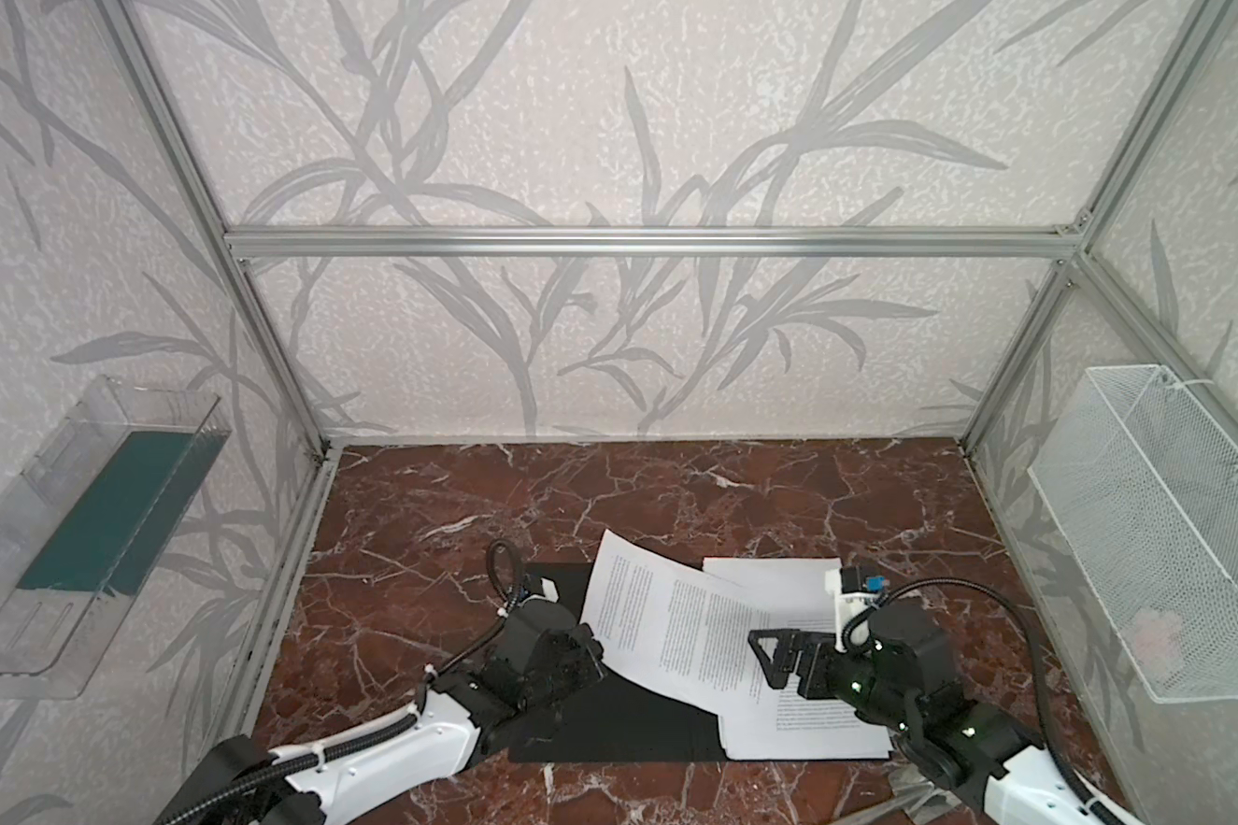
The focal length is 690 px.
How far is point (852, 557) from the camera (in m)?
1.085
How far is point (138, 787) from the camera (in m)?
0.825
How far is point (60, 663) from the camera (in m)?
0.549
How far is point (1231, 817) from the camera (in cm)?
76.5
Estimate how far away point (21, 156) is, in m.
0.659
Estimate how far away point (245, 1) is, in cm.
75.9
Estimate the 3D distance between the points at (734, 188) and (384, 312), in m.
0.555
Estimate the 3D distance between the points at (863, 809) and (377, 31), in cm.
107.6
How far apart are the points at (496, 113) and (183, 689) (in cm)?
84.9
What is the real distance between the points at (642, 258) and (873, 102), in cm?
34.9
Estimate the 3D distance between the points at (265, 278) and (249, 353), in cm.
12.3
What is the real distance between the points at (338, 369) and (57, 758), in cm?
67.0
